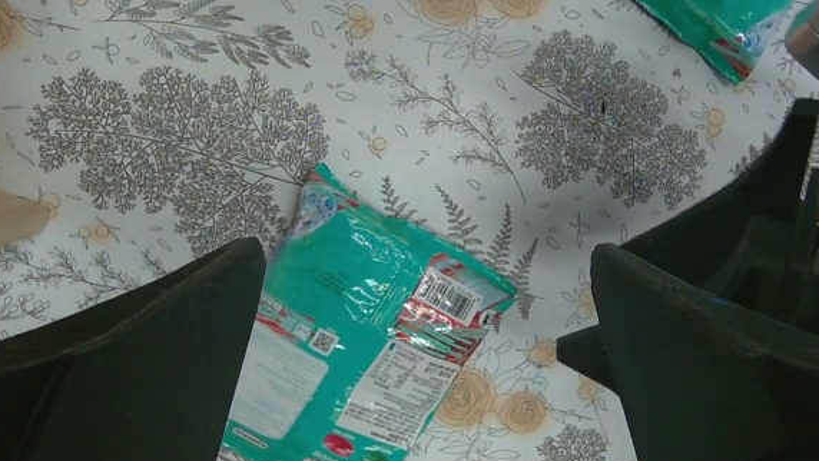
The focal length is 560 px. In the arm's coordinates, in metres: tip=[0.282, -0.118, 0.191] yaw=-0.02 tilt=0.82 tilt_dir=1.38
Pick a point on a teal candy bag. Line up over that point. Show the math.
Teal candy bag: pixel (375, 308)
Going straight down, the gripper lands at: (376, 198)
Error right in the image ~ -0.002 m
Error up in the image ~ -0.056 m
Image right, in the arm's axes = (cos(yaw), sin(yaw)) = (cos(-0.02), sin(-0.02)) = (1.000, -0.020)
Image up, in the arm's axes = (-sin(yaw), cos(yaw)) = (0.020, 1.000)
Move = error right * image right + error up * image up = -0.002 * (1.000, -0.020) + (-0.056) * (0.020, 1.000) = (-0.003, -0.056) m
New position = tip + move = (0.282, -0.118) + (-0.003, -0.056) = (0.279, -0.174) m
Length of the move = sqrt((-0.003)**2 + (-0.056)**2) = 0.056 m
Already lined up (within 0.02 m)? 0.056 >= 0.02, so no
